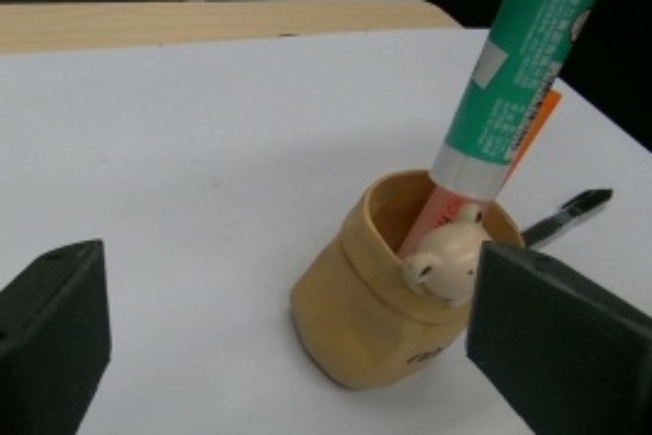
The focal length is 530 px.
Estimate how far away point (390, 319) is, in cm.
21.0
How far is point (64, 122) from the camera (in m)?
0.312
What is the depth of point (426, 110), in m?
0.424
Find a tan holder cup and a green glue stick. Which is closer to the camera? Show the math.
Tan holder cup: pixel (375, 326), depth: about 21.6 cm
Green glue stick: pixel (546, 3), depth: about 15.6 cm
Depths: 15.6 < 21.6
Answer: green glue stick
